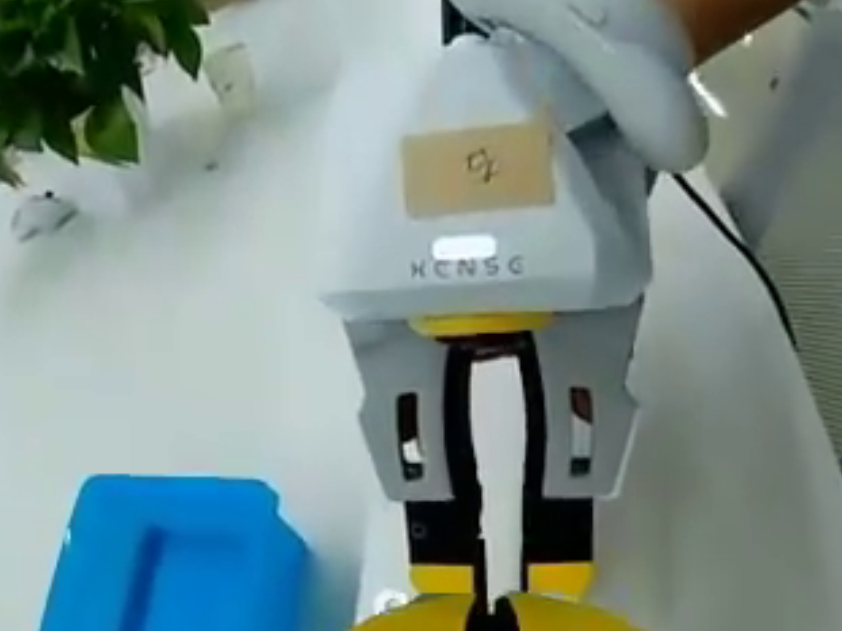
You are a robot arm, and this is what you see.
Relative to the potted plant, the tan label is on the right in the image.
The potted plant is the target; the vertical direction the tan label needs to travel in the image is up.
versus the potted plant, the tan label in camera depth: closer
